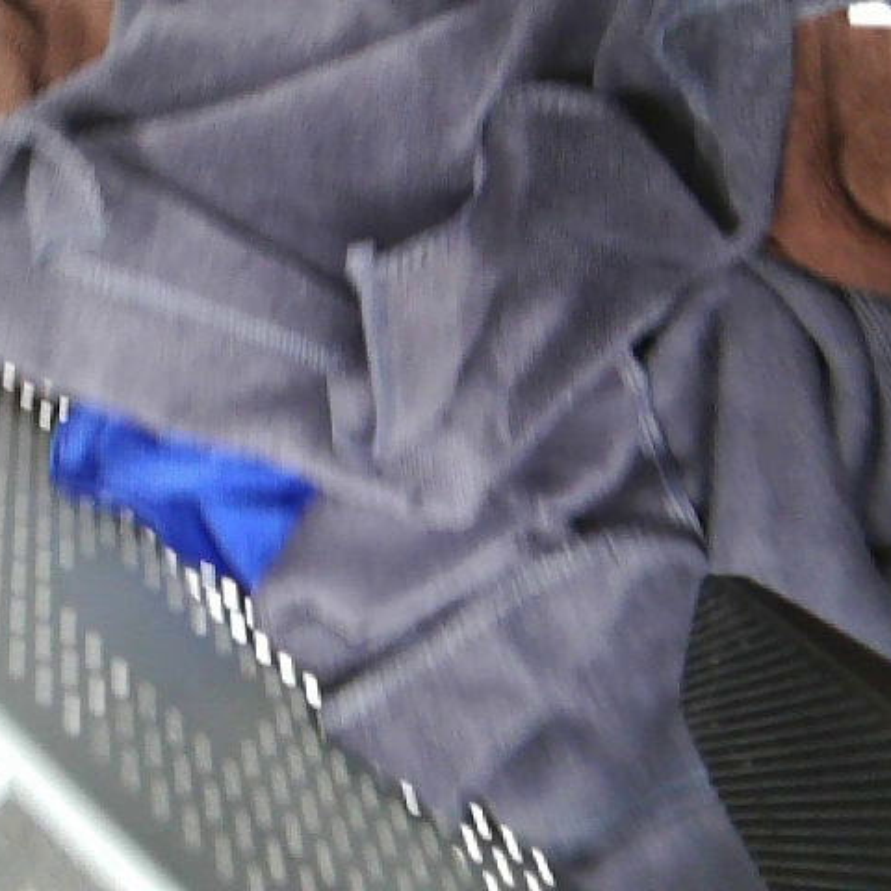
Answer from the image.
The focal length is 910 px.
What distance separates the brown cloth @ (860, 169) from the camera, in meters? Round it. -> ~0.19 m
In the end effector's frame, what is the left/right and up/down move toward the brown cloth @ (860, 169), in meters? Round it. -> Right 0.11 m, then up 0.05 m
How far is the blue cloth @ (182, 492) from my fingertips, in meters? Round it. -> ~0.18 m
